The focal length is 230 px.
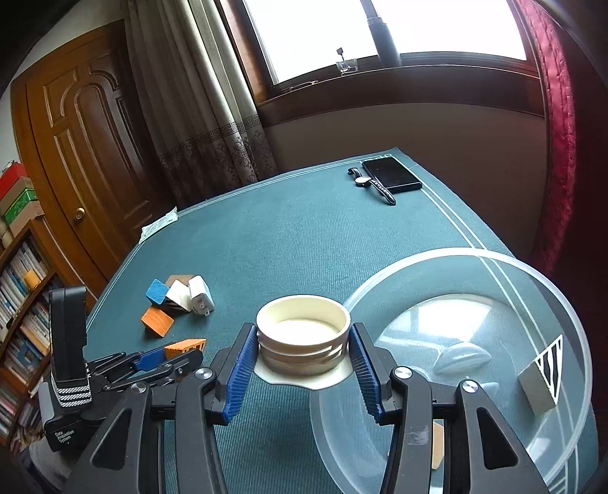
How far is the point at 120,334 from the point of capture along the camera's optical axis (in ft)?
0.943

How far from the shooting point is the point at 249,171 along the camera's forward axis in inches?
35.68

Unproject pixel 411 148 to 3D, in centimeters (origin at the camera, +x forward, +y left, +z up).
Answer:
(58.9, -32.0, 36.1)

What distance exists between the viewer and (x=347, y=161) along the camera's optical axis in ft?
1.742

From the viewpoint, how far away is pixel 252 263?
1.053ft

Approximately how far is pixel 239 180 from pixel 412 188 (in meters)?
0.825

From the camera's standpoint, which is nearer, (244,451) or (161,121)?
(244,451)

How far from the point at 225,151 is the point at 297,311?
0.988 m

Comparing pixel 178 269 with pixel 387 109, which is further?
pixel 387 109

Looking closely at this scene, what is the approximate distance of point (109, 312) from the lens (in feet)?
1.139

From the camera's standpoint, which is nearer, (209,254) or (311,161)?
(209,254)

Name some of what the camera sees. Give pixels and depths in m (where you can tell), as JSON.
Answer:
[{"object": "striped cream wedge", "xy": [542, 374]}, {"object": "paper packet", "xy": [160, 225], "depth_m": 0.587}, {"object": "clear bowl", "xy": [570, 327]}, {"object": "phone", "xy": [391, 174], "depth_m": 0.392}]

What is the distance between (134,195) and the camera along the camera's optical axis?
1.002 metres

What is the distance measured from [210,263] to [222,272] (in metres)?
0.045

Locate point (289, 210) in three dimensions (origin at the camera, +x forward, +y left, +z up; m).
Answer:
(0.408, 0.028, 0.102)

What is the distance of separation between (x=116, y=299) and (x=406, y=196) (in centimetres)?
59.5

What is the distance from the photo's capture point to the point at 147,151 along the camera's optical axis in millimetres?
980

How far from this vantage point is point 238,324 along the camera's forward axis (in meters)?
0.244
